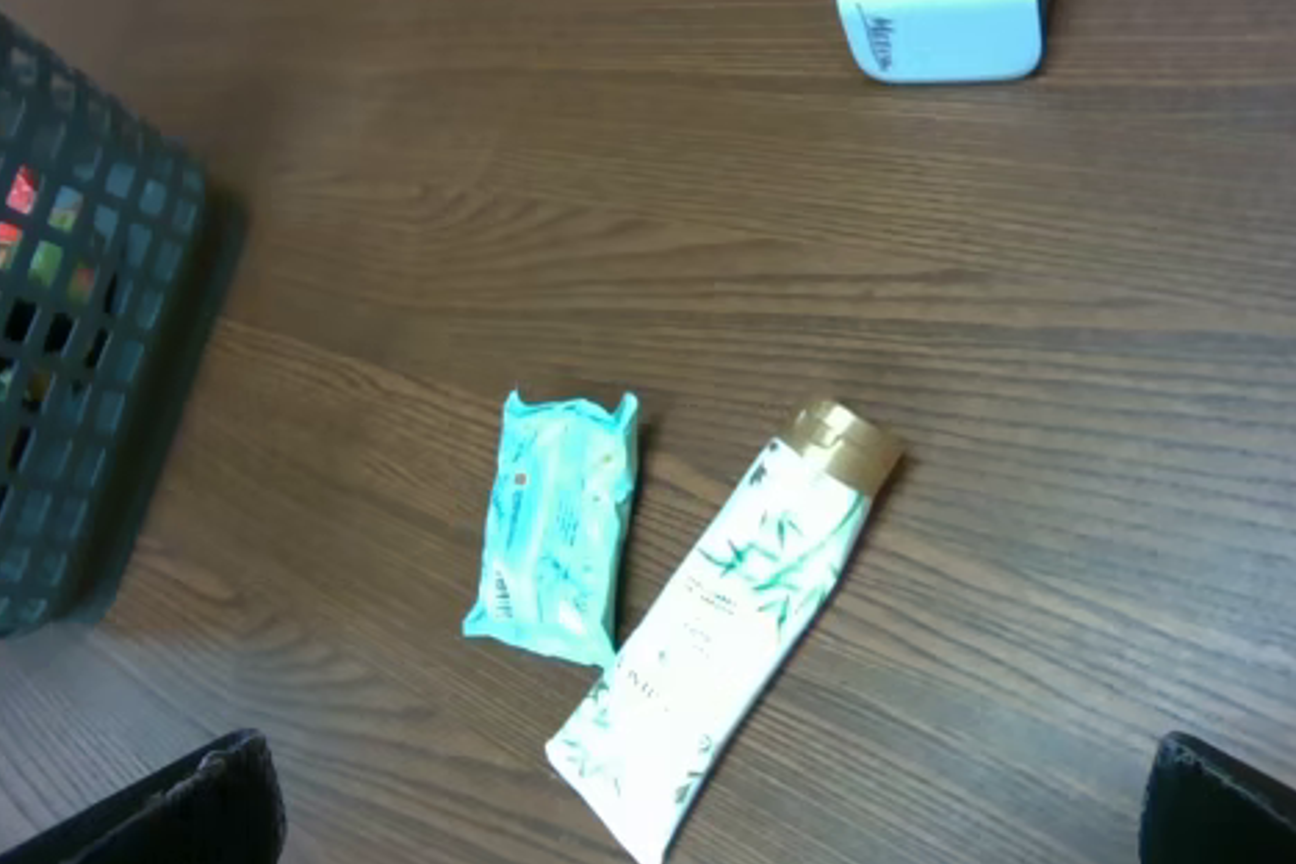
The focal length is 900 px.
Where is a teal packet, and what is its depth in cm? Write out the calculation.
Position in the image: (563, 486)
Endpoints: (537, 653), (567, 403)
Size in pixels = √((567 − 537)² + (653 − 403)²) = 252 px
Real size ≈ 12.1 cm
Depth = focal length × real size / size in pixels = 900 × 12.1 / 252 = 43.2 cm
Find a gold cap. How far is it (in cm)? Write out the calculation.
Position in the image: (840, 444)
Endpoints: (799, 418), (890, 472)
Size in pixels = √((890 − 799)² + (472 − 418)²) = 106 px
Real size ≈ 4.3 cm
Depth = focal length × real size / size in pixels = 900 × 4.3 / 106 = 36.5 cm
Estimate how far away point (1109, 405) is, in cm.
35.8
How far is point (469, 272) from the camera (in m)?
0.546
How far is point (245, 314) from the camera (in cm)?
64.0
